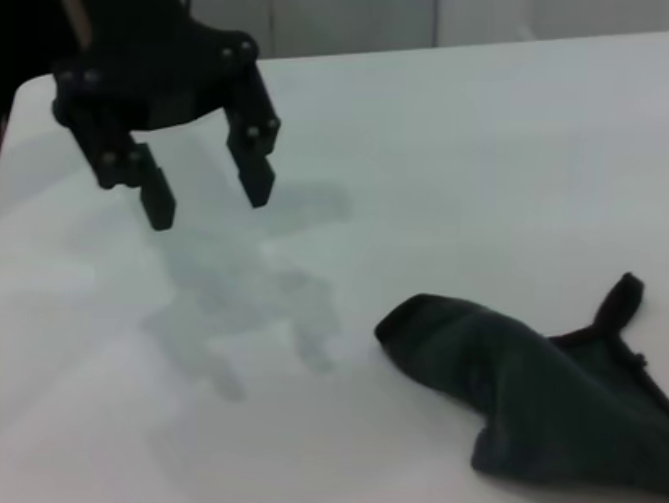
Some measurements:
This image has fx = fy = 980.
Q: Who is nearer to the camera, the spot at [98, 85] or the spot at [211, 133]?
A: the spot at [98, 85]
